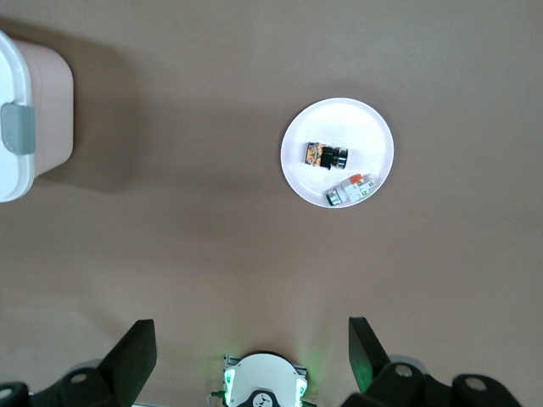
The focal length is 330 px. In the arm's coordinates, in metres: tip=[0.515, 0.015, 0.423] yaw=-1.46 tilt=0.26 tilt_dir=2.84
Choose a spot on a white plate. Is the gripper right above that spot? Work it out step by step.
White plate: pixel (338, 122)
Going straight down, the gripper lands at: (290, 154)
Error right in the image ~ 0.076 m
Error up in the image ~ 0.052 m
Image right, in the arm's axes = (cos(yaw), sin(yaw)) = (cos(-1.46), sin(-1.46)) = (0.111, -0.994)
Image up, in the arm's axes = (-sin(yaw), cos(yaw)) = (0.994, 0.111)
Move = error right * image right + error up * image up = 0.076 * (0.111, -0.994) + 0.052 * (0.994, 0.111) = (0.060, -0.070) m
Goal = tip + move = (0.515, 0.015) + (0.060, -0.070) = (0.575, -0.055) m
Length of the move = sqrt(0.060**2 + (-0.070)**2) = 0.092 m
Lined up (within 0.02 m)? 0.092 >= 0.02, so no
